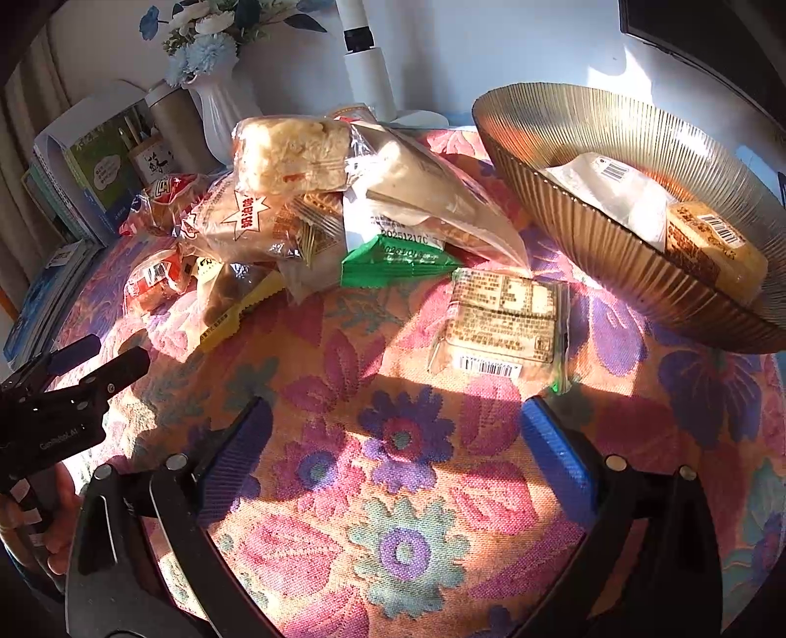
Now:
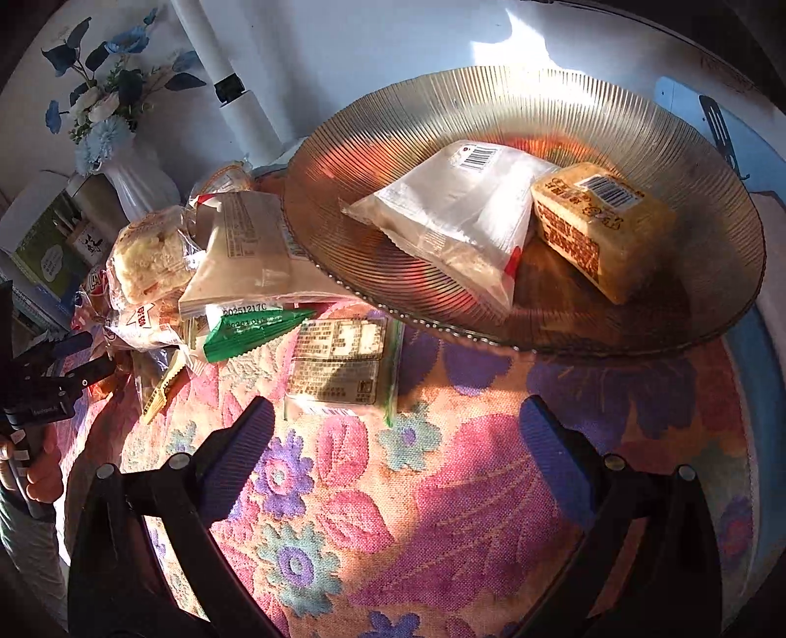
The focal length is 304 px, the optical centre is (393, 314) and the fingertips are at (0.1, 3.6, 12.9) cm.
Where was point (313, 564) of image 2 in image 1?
[431, 550]
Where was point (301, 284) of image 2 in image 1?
[485, 225]
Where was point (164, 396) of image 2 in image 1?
[238, 322]
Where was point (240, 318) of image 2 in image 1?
[398, 244]
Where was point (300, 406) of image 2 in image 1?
[455, 356]
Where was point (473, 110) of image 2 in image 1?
[601, 129]
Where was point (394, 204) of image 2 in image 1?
[568, 184]
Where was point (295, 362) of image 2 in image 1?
[458, 306]
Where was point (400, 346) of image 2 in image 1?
[567, 314]
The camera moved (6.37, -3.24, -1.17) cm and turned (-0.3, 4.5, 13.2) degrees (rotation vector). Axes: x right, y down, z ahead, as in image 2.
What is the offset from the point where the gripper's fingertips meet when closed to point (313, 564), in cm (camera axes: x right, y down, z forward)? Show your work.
In image 1: (431, 550)
Lens distortion: too large to triangulate
Estimated depth ≈ 10.0 cm
Right of the camera ≈ -3.7 cm
Down from the camera ≈ 11.4 cm
Offset = (right, down, depth) − fingertips = (-3.7, 11.4, 10.0) − (0.1, 3.6, 12.9) = (-3.8, 7.8, -2.9) cm
Between the fingers? no
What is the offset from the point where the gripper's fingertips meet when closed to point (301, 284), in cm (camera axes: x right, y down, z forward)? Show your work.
In image 1: (485, 225)
Lens distortion: small
Without the rotation = (485, 225) rotated by (0.3, -4.5, -13.2) degrees = (437, 209)
Disparity in x = 437 − 301 = 136 px
Pixels from centre = 437 − 393 = 44 px
Depth = (focal length × move right − pixels from centre × move ahead) ÷ disparity = (304 × 6.37 − 44 × (-1.17)) ÷ 136 = (1936.48 − (-51.48)) ÷ 136 = 1987.96 ÷ 136 = 14.6 cm
Right of the camera ≈ -4.6 cm
Down from the camera ≈ -1.5 cm
Offset = (right, down, depth) − fingertips = (-4.6, -1.5, 14.6) − (0.1, 3.6, 12.9) = (-4.7, -5.1, 1.7) cm
Between the fingers? no
